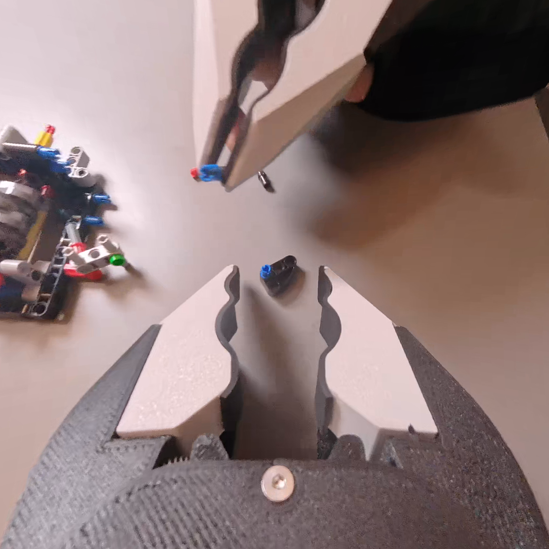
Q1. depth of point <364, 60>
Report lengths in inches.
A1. Approximately 3.9 in.

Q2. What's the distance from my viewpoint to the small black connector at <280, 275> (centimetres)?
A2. Close to 15.5 cm.

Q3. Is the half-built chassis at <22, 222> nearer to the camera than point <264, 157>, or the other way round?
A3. Should be point <264, 157>.

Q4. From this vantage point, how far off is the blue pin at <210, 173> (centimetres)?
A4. I'd say 9.9 cm.

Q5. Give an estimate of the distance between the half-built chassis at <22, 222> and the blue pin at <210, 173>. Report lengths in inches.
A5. Somewhere around 4.5 in.

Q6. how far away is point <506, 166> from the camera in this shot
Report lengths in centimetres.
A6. Close to 20.3 cm.

